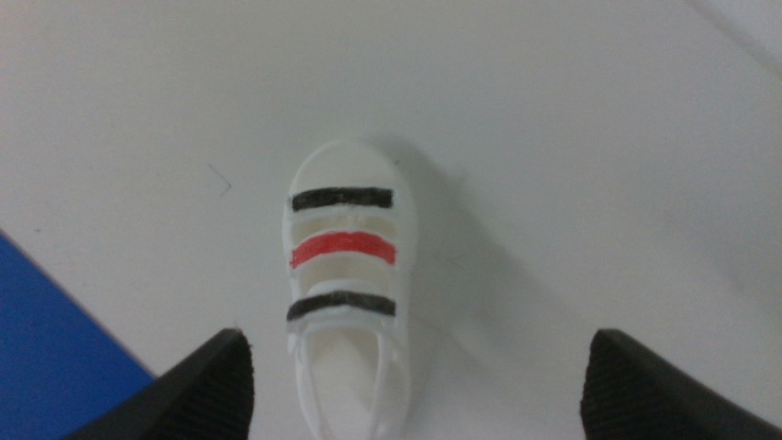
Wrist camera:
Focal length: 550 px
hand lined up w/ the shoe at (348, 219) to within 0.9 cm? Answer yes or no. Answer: No.
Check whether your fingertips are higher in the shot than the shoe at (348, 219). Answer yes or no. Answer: No.
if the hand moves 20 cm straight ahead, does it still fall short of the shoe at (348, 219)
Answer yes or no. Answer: No.
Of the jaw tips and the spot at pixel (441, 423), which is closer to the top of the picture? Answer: The jaw tips.
